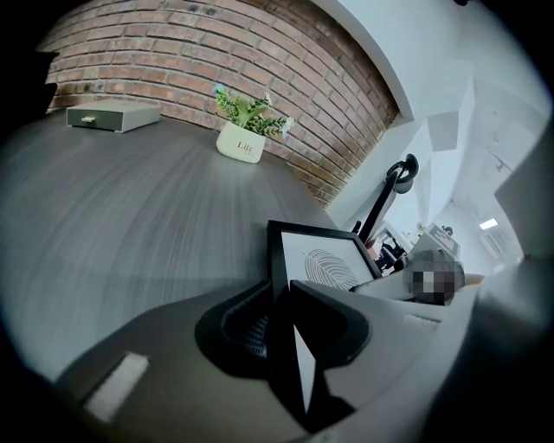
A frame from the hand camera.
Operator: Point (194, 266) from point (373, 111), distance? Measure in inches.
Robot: 37.5 in
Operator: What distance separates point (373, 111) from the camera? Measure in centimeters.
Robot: 50.0 cm
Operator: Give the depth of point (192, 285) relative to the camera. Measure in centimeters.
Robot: 8.0 cm
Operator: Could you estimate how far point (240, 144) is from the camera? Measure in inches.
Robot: 11.0 in
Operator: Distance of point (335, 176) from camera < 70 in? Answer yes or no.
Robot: yes
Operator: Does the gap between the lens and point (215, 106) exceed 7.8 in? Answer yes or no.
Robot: yes
